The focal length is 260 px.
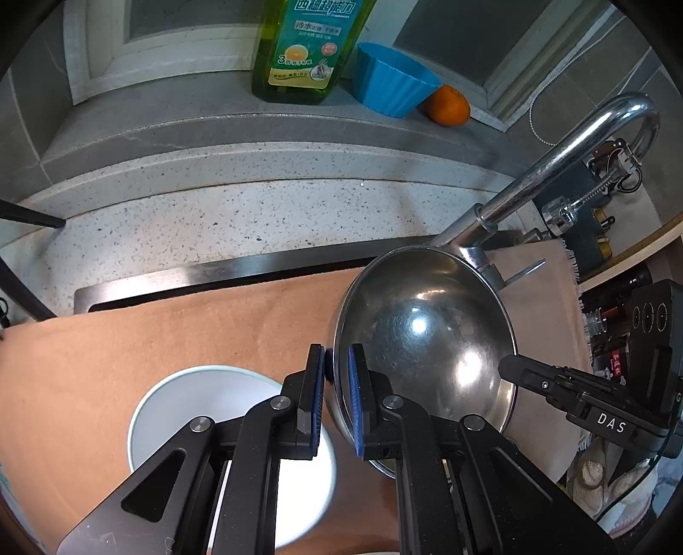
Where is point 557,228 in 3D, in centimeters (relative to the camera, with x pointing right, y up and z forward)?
(31.8, 8.0, 27.4)

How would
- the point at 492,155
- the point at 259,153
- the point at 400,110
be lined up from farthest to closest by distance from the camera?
the point at 492,155 > the point at 400,110 > the point at 259,153

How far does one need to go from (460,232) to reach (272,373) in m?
0.22

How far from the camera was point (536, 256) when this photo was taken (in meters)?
0.35

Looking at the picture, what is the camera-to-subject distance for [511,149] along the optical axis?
16.38 inches

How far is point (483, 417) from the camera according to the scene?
0.15m

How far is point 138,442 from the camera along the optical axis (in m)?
0.09

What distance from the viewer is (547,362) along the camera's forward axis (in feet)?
0.93

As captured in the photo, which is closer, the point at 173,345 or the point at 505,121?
the point at 173,345

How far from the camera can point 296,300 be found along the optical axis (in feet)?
0.67

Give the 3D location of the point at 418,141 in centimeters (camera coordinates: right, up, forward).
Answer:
(10.7, 18.7, 29.7)

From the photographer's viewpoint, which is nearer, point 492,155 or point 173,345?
point 173,345

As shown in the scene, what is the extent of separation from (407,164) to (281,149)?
0.571 ft

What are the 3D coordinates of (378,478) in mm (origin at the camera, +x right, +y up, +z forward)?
(33, -156, 165)

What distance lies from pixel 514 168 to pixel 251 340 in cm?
55.8

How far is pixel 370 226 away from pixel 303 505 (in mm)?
280

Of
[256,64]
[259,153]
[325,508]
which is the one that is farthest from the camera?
[259,153]

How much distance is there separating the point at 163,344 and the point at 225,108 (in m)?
0.22

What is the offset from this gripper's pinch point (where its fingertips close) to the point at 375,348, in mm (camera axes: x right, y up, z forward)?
(24, -6, 29)

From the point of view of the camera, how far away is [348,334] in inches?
5.79

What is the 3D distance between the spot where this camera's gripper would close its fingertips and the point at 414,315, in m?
0.07

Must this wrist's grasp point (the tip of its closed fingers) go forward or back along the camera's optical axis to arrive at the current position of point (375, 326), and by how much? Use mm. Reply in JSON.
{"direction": "forward", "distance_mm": 30}

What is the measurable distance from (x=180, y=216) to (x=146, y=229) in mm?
40

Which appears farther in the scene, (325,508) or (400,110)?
(400,110)

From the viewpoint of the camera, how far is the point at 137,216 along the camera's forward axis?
8.35 inches

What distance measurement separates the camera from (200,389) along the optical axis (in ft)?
0.37

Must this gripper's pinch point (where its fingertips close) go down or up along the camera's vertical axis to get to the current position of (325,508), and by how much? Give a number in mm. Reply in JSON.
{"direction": "down", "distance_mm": 84}
